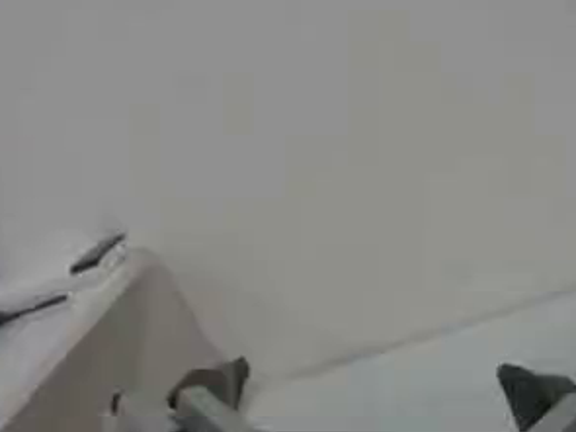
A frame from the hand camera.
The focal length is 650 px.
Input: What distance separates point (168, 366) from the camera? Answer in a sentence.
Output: Looking through the camera, point (168, 366) is about 81.9 cm away.
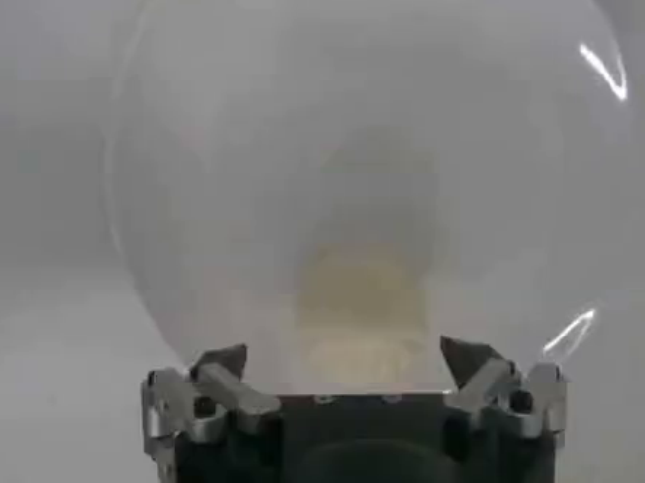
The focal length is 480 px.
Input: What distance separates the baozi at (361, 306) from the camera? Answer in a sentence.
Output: Looking through the camera, the baozi at (361, 306) is about 28.1 cm away.
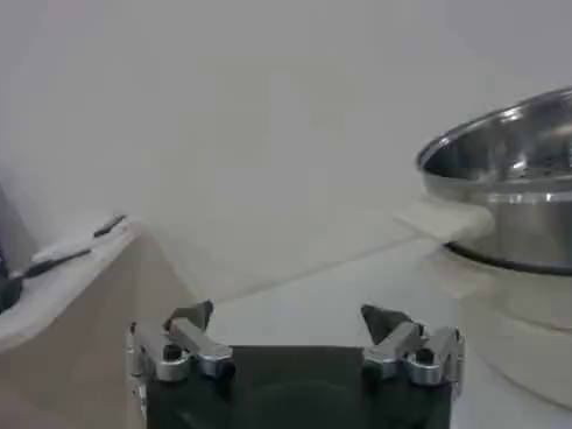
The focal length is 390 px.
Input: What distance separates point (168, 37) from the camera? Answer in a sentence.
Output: Looking through the camera, point (168, 37) is about 65.6 cm away.
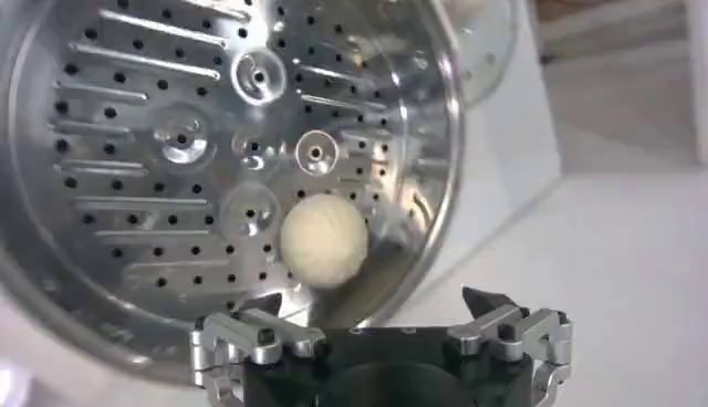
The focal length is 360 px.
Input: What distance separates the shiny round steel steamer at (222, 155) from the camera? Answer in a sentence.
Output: Looking through the camera, the shiny round steel steamer at (222, 155) is about 26.5 cm away.
